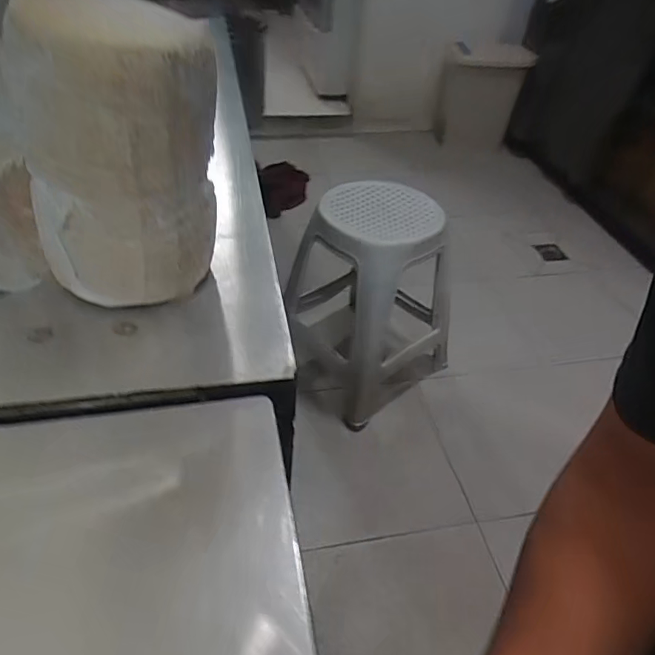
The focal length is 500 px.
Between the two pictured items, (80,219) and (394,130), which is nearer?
(80,219)

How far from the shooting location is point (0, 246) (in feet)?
0.953

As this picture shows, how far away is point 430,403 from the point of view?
4.125 ft

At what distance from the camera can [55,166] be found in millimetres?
241

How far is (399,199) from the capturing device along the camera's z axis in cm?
108.9

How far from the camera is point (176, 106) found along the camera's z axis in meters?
0.238

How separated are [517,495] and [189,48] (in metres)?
1.213

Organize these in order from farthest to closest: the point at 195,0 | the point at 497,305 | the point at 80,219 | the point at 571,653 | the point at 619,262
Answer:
the point at 619,262 → the point at 497,305 → the point at 195,0 → the point at 571,653 → the point at 80,219

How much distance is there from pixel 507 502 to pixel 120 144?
46.99 inches

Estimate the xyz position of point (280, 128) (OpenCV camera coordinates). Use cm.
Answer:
(-21.8, -92.6, 229.3)

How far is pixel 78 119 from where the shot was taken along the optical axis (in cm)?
22.4

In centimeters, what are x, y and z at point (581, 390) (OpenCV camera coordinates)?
(67.5, 16.6, 134.8)

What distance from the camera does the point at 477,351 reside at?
4.619 ft

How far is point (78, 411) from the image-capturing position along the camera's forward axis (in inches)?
9.88

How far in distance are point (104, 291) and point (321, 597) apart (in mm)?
814

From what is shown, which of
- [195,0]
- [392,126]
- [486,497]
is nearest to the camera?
[195,0]

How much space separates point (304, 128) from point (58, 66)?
2292 millimetres

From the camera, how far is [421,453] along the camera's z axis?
120.9 centimetres

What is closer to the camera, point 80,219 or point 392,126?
point 80,219

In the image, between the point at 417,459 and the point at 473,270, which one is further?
the point at 473,270

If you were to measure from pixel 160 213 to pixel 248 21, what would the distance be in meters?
1.549

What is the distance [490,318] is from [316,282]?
0.573 metres

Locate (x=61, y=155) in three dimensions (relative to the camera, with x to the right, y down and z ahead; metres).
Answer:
(-0.130, -0.083, 0.237)
